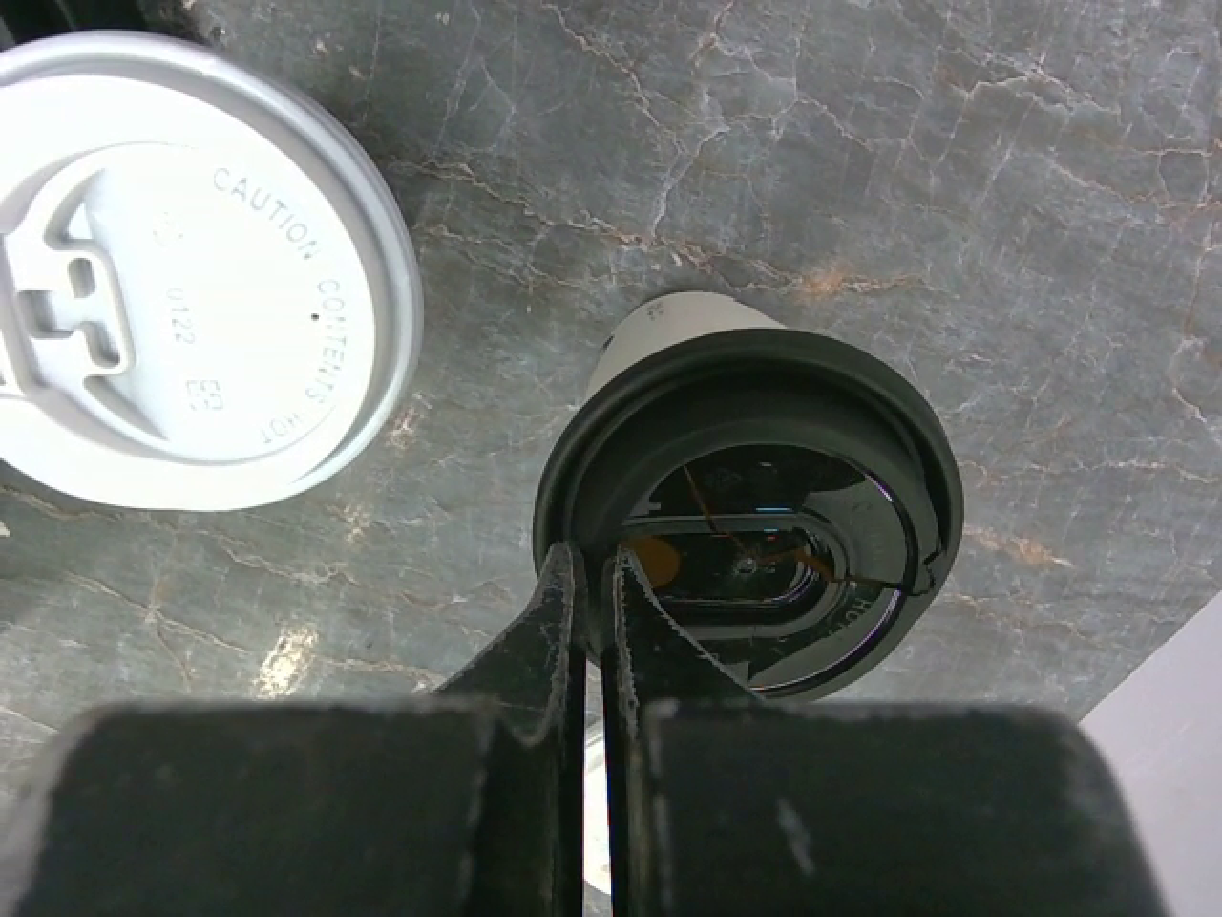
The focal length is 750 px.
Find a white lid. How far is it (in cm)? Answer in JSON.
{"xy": [210, 314], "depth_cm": 13.5}
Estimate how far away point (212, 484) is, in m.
0.147
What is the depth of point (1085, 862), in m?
0.030
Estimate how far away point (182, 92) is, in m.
0.118
